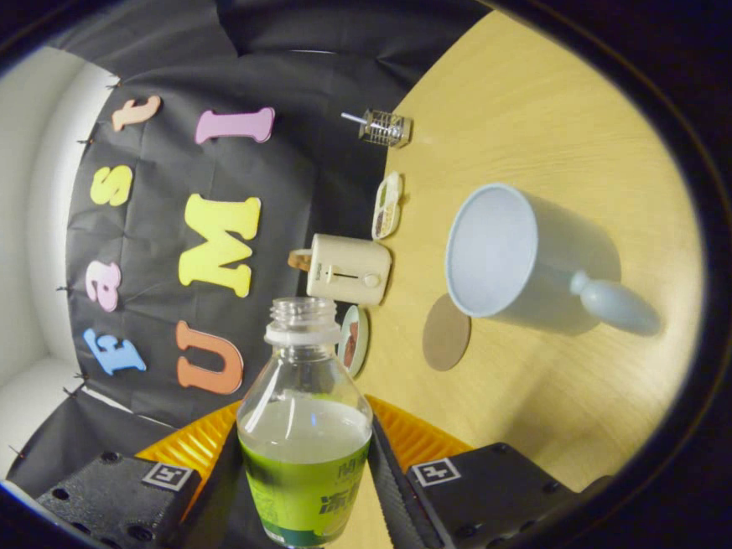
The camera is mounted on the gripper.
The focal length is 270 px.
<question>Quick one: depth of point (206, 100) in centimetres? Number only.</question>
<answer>64.1</answer>
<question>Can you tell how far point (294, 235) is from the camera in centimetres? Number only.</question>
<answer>76.1</answer>
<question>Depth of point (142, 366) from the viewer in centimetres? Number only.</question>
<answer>75.1</answer>
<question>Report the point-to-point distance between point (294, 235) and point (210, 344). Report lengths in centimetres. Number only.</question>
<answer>52.3</answer>
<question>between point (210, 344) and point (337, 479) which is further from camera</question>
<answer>point (210, 344)</answer>
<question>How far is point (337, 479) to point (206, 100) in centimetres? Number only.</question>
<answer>113.0</answer>
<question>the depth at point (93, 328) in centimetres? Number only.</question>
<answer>71.7</answer>
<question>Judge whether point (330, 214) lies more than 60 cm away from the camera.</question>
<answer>yes</answer>
